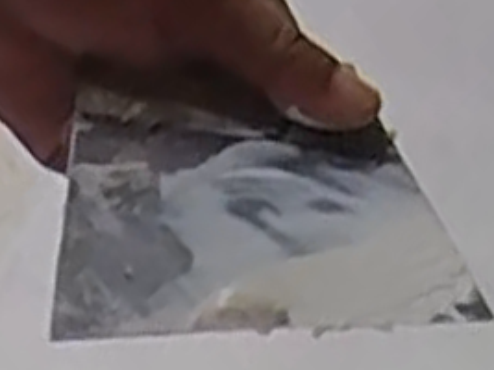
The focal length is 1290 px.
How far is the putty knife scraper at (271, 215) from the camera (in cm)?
33.9
